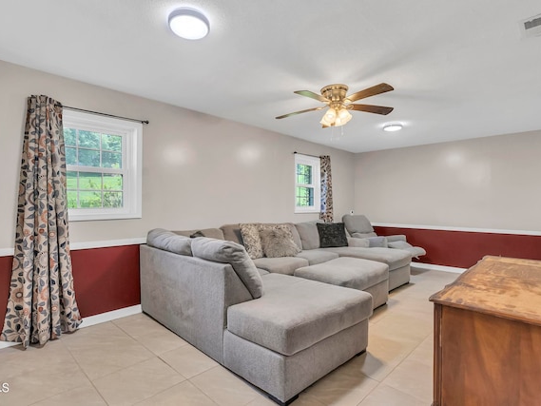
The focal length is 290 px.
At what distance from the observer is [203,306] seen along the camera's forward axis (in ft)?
7.42

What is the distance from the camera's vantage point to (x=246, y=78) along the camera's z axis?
2736 mm

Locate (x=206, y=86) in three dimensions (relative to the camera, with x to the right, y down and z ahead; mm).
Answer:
(-639, -1169, 2919)

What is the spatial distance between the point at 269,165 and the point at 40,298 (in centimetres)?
334

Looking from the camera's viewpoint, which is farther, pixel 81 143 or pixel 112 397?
pixel 81 143

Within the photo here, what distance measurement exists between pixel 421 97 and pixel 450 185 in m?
2.84

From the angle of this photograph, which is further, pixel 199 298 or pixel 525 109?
pixel 525 109

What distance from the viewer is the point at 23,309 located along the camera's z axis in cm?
239

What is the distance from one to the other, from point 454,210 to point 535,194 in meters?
1.10

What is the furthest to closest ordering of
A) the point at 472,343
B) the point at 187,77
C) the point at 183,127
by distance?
the point at 183,127 → the point at 187,77 → the point at 472,343

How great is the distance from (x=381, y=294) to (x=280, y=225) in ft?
5.20

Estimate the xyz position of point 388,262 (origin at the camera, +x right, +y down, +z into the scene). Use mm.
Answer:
(1567, 799, 3951)

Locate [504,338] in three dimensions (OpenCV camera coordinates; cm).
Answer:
(90, 52, 116)

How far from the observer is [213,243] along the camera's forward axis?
2.27m

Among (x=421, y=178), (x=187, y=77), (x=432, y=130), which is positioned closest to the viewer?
(x=187, y=77)

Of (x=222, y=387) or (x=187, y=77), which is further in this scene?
(x=187, y=77)

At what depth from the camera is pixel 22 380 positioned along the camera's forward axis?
195 centimetres

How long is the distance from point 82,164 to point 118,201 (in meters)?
0.52

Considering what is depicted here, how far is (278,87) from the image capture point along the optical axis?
9.62 ft

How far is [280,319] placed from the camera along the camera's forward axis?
1.81 metres

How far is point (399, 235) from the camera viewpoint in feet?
18.9

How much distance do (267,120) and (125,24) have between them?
2419mm

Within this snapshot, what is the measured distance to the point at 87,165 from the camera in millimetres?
3021
